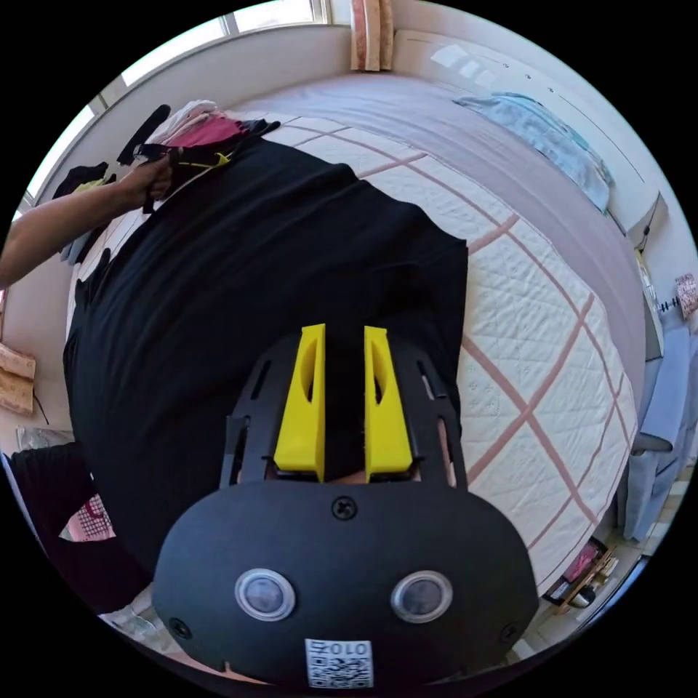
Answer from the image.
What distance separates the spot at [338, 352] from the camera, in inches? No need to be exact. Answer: about 6 inches
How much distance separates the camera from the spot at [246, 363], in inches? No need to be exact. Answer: about 6 inches
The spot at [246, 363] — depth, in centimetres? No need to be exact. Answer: about 16 centimetres
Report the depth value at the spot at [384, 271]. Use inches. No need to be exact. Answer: about 7 inches
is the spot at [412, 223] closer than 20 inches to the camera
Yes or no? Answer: yes
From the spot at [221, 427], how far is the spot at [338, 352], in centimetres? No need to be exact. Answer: about 12 centimetres
